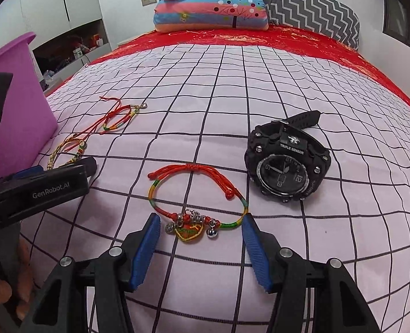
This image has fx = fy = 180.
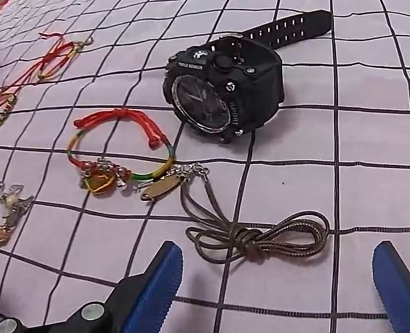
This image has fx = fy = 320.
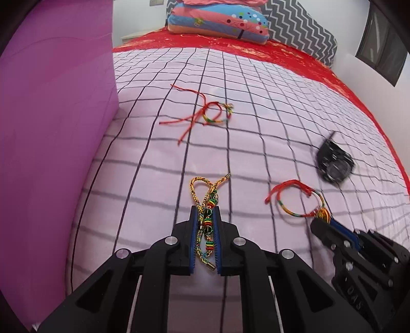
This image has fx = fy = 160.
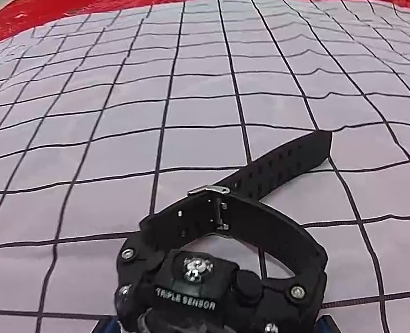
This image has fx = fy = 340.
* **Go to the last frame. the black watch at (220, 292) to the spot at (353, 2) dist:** 54.1 cm
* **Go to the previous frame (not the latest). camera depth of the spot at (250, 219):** 14.0 cm
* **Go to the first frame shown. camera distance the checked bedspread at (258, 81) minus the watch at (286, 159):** 14.9 cm
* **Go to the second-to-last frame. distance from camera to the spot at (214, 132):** 19.3 cm
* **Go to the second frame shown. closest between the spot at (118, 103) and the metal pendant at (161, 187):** The metal pendant at (161, 187)
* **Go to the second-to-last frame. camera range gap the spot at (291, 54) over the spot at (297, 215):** 66.6 cm
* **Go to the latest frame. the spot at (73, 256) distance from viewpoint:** 14.2 cm
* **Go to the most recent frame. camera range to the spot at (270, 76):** 25.7 cm
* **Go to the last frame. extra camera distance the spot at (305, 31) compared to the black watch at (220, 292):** 26.6 cm
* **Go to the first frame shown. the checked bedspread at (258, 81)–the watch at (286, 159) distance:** 20.3 cm
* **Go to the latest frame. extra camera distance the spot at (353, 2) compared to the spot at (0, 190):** 28.2 cm
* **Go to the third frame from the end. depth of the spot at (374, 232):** 12.7 cm
